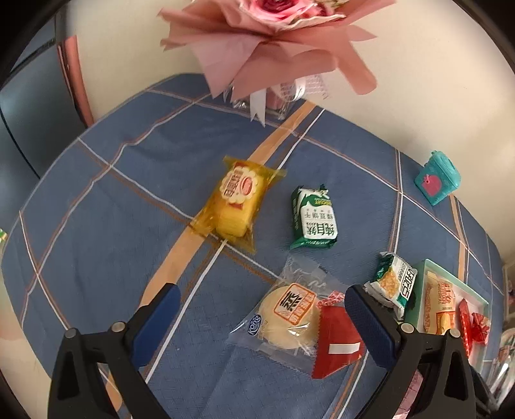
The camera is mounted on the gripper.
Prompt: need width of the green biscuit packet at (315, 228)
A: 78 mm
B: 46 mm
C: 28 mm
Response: B

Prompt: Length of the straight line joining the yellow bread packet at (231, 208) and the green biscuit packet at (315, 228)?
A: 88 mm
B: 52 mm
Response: A

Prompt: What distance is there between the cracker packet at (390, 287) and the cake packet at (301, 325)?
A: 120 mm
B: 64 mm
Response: A

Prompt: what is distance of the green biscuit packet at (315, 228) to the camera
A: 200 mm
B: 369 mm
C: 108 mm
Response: A

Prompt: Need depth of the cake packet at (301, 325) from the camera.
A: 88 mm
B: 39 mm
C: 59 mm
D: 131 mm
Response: D

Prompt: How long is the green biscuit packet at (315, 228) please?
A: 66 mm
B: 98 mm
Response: A

